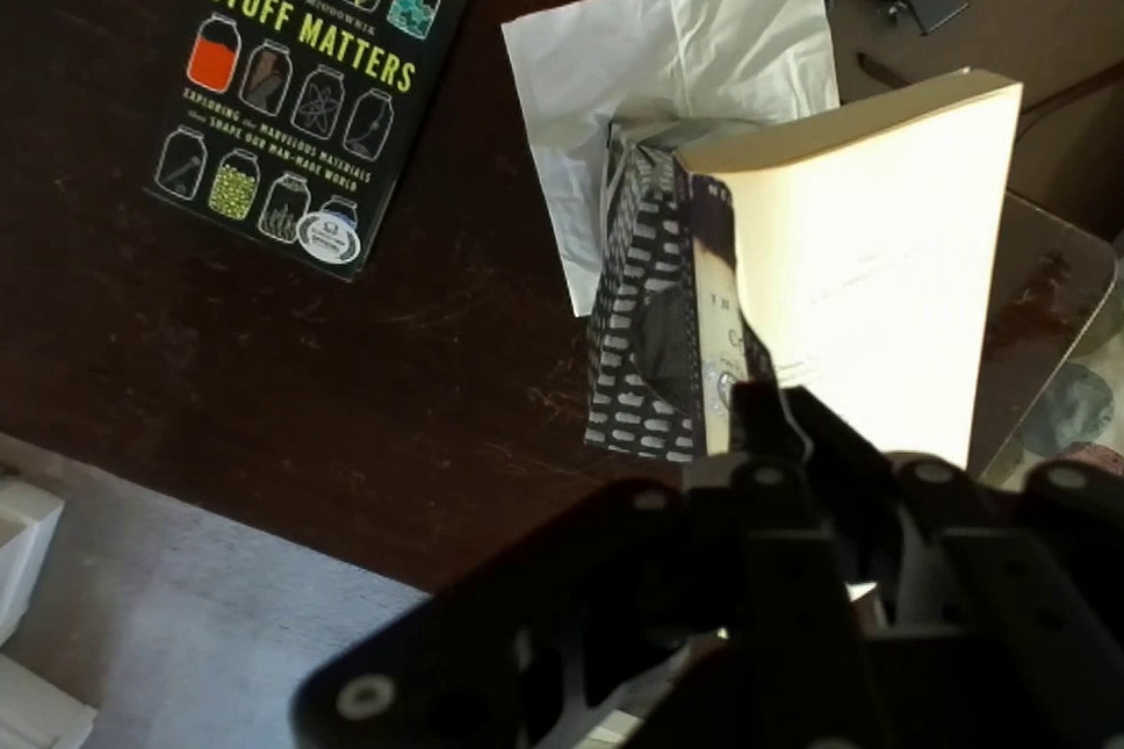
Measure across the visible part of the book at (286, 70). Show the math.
Real size ~ 15.1 cm
Edges: (189, 32), (420, 122)
Size in the image = sqrt((420 - 189)**2 + (122 - 32)**2) = 248 px
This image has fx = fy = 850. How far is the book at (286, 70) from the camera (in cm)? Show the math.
Depth = focal length * real size / size in the image = 850 * 15.1 / 248 = 51.8 cm
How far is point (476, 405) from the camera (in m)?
0.640
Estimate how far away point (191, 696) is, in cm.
184.1
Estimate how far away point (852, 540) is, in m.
0.129
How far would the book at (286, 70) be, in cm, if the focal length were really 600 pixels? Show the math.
Depth = focal length * real size / size in the image = 600 * 15.1 / 248 = 36.5 cm
